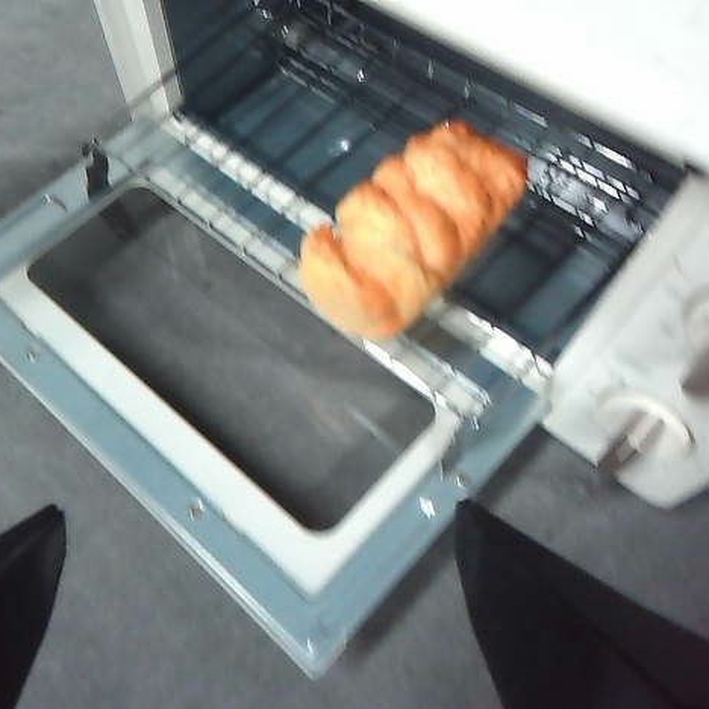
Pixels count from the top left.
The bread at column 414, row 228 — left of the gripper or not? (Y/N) N
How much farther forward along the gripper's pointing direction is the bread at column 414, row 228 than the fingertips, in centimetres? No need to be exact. 18
